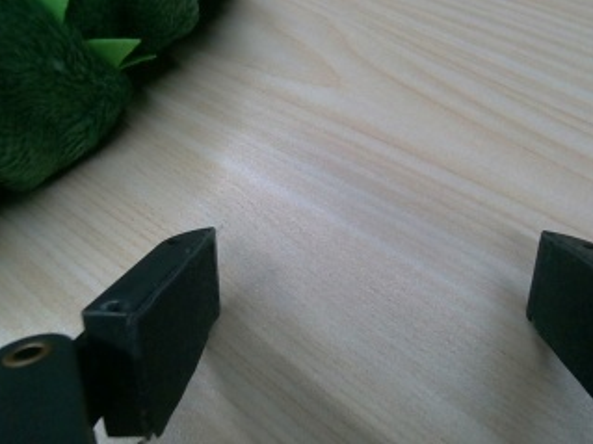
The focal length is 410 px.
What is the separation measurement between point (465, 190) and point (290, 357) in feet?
0.23

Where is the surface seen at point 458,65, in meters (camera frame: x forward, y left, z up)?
(0.144, -0.060, 0.058)

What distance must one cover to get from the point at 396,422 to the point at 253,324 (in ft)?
0.14

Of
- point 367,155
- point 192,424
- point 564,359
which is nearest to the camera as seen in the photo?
point 564,359

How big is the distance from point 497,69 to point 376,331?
4.24 inches

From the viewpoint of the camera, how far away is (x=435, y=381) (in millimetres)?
93

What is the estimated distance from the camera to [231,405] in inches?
3.73

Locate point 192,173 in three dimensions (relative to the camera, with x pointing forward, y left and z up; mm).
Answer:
(128, 32, 15)

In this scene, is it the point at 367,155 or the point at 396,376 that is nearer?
the point at 396,376

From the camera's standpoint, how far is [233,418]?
94 millimetres

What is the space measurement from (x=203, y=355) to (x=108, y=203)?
0.06 meters

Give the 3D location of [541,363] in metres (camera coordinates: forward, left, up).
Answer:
(0.092, -0.060, -0.034)

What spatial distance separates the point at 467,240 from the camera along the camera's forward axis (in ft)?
0.36

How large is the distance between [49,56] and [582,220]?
0.15 m

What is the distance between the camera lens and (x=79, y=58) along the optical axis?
11.9 centimetres

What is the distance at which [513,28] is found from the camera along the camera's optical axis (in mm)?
152

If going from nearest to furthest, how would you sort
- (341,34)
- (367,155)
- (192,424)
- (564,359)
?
(564,359)
(192,424)
(367,155)
(341,34)

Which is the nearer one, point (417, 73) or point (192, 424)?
point (192, 424)

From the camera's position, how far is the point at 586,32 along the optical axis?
0.486ft

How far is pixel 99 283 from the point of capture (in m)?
0.11

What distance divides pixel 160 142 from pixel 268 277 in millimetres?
61

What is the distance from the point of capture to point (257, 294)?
0.11 m

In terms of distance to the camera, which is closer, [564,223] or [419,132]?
[564,223]
